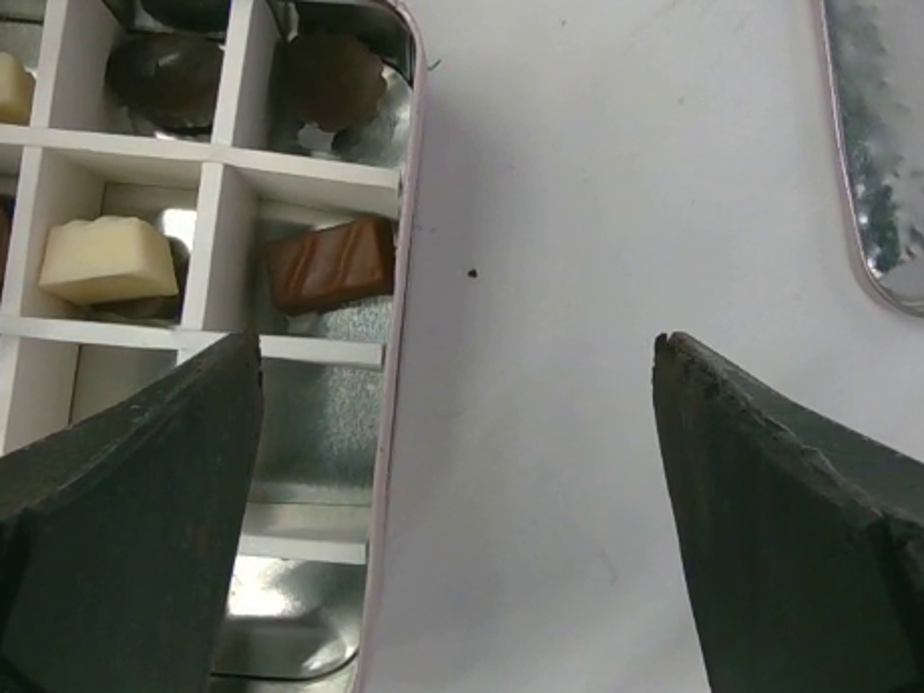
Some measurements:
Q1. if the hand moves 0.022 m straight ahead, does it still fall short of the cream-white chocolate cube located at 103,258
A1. Yep.

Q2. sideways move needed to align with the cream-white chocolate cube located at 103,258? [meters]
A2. left 0.086

